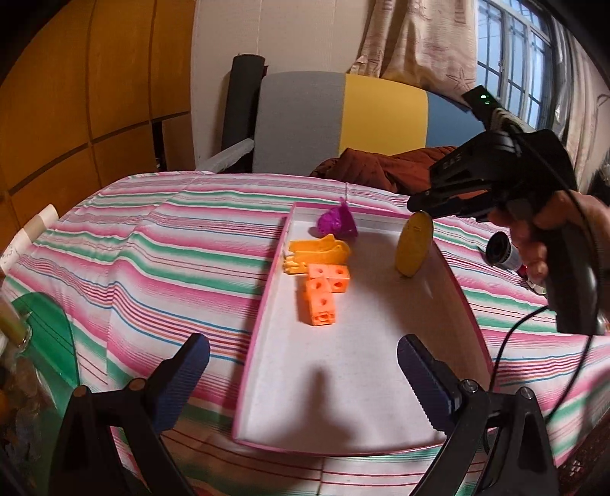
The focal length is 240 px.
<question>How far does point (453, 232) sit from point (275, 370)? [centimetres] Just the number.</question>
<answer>38</answer>
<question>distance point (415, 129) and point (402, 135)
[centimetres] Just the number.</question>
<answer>7</answer>
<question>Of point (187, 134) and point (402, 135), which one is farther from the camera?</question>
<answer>point (187, 134)</answer>
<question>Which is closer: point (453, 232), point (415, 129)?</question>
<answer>point (453, 232)</answer>
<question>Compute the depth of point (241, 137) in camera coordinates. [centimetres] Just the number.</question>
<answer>100</answer>
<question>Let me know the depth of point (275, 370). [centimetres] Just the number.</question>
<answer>17</answer>
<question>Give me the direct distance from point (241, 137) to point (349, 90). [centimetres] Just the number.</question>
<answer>56</answer>
